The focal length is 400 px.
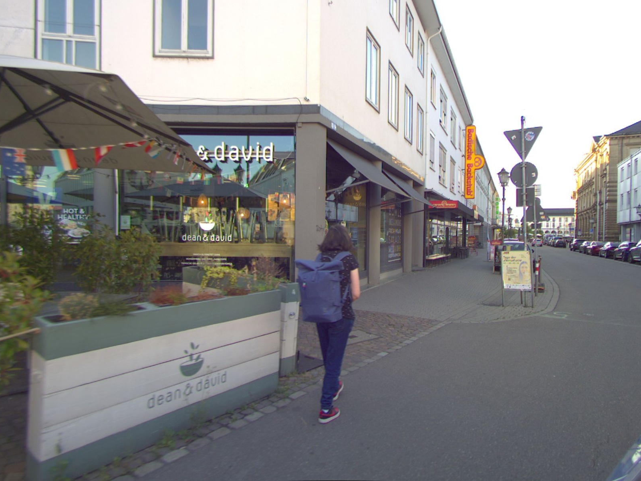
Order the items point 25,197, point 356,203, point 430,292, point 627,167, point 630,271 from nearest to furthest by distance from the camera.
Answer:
point 430,292 → point 356,203 → point 25,197 → point 630,271 → point 627,167

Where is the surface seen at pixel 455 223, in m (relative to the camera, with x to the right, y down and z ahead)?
(9.99, -1.24, 28.98)

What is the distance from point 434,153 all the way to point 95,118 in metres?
18.0

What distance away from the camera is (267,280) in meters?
4.04

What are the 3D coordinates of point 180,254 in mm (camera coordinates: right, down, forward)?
(-4271, 420, 12375)

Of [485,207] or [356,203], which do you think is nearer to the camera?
[356,203]

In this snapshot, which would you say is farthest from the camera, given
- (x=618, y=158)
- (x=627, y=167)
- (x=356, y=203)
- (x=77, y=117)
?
(x=618, y=158)

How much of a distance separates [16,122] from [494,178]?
7046 centimetres

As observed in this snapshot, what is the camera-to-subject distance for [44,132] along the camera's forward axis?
595 cm

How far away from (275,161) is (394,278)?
6.66 metres

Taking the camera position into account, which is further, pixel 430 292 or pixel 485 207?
pixel 485 207

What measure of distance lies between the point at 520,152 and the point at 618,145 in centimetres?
6623

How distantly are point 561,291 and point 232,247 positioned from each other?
9.71 m

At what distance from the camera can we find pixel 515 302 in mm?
9336

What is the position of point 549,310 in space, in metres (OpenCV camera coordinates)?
(4.75, 1.40, 8.08)

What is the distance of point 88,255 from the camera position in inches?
220

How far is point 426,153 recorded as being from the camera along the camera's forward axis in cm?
1877

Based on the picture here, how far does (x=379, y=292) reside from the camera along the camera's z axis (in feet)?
34.8

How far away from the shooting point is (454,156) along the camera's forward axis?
89.5ft

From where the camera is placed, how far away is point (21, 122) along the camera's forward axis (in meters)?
4.79

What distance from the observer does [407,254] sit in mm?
16739

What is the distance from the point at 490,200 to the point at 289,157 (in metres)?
66.1

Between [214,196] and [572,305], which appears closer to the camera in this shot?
[572,305]
